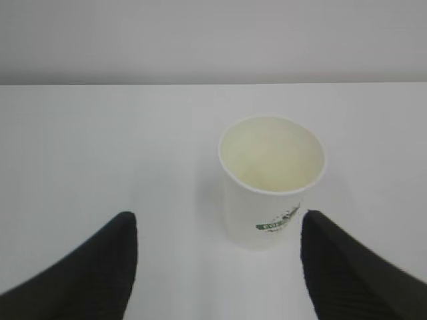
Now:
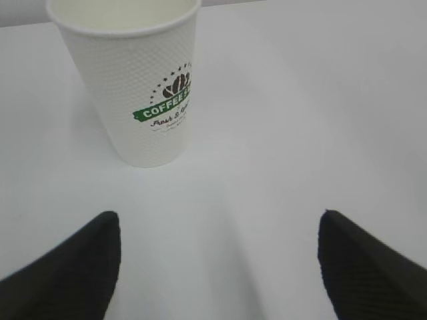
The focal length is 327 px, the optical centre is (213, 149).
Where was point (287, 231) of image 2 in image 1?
out of view
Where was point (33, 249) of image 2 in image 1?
[169, 308]
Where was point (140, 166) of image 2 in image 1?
[246, 250]
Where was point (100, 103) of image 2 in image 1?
[233, 212]
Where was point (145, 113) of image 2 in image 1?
[264, 226]
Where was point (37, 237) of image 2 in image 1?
[172, 298]
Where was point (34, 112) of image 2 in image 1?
[167, 179]
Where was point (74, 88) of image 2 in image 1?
[196, 160]
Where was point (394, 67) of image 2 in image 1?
out of view
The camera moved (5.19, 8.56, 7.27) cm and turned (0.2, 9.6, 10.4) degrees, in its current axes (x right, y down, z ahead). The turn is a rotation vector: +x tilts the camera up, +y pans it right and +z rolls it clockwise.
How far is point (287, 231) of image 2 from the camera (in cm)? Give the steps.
Match in image 1: out of view, so can't triangulate
Estimated depth: about 21.7 cm
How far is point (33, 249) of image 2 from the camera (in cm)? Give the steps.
Match in image 1: (169, 308)
Lens distortion: small
With the camera's turn undone = (169, 308) rotated by (-0.2, -9.6, -10.4) degrees = (143, 325)
Disparity in x = 143 - 33 = 110 px
Pixels from centre = 143 - 213 = -70 px
Depth = (focal length * move right - pixels from centre * move ahead) / disparity = (327 * 5.19 - (-70) * 7.27) / 110 = (1697.13 - (-508.9)) / 110 = 2206.03 / 110 = 20.1 cm
